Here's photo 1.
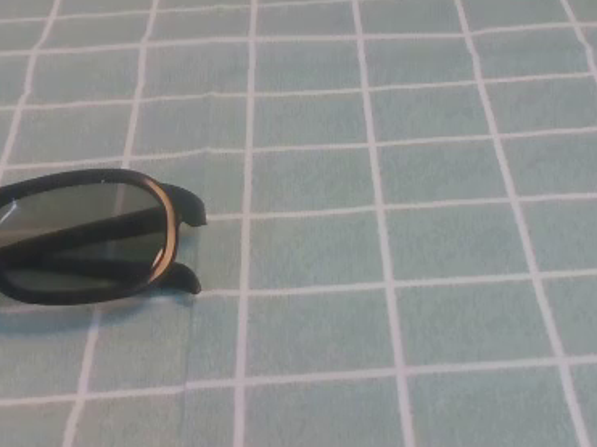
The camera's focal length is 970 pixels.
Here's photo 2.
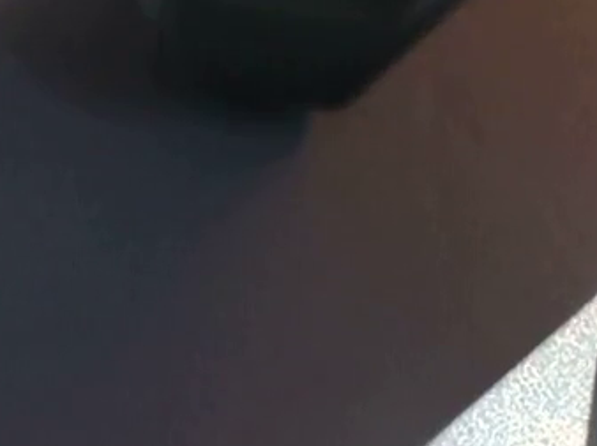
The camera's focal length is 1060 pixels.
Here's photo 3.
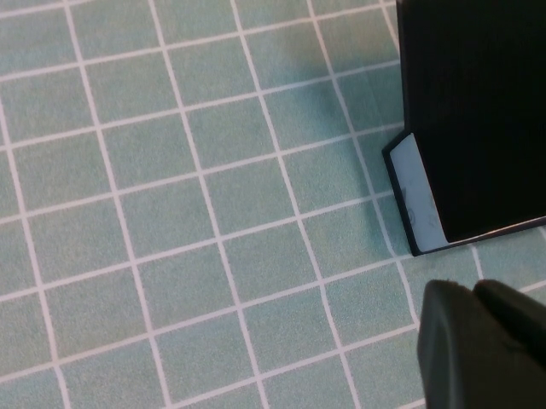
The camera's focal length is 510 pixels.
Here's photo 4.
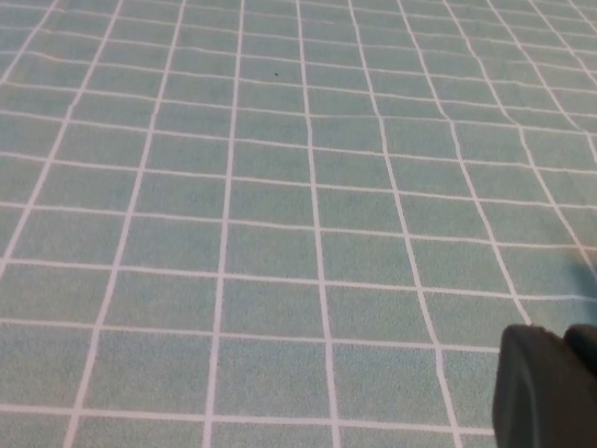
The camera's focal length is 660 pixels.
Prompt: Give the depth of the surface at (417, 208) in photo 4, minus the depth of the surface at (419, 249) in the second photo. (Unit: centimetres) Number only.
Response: 26.4

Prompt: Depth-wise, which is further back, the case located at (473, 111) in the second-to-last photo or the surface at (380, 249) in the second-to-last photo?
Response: surface at (380, 249) in the second-to-last photo

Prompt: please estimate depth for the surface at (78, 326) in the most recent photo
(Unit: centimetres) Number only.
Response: 27.8

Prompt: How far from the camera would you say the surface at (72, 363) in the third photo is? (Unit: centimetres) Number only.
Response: 26.6

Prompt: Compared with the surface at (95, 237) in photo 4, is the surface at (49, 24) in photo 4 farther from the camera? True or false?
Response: True.

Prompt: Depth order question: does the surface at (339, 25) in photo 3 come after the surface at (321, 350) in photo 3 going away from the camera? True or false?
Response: True.

